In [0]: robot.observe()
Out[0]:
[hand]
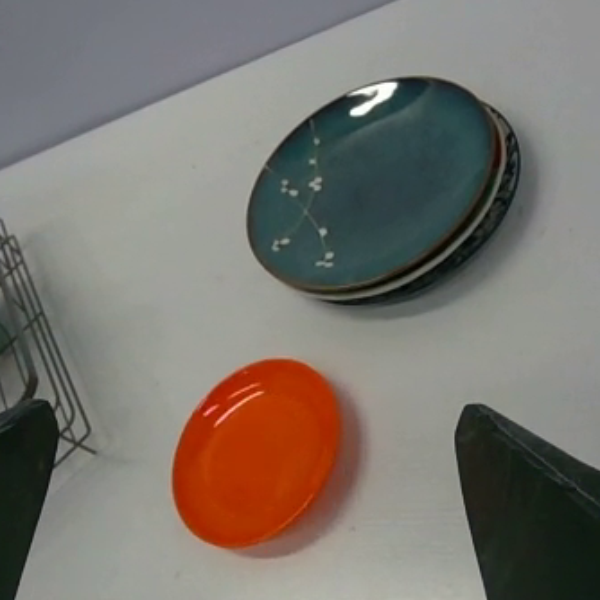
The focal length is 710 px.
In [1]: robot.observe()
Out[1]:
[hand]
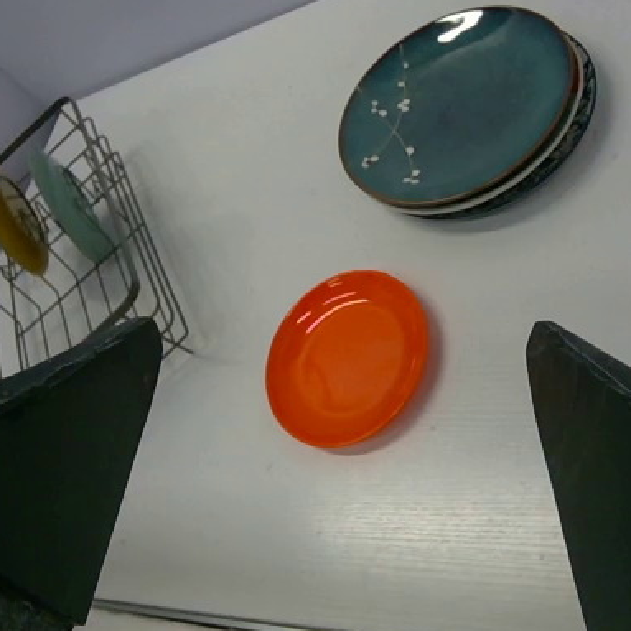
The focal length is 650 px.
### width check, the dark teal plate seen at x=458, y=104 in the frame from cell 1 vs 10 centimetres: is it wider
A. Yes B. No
A. Yes

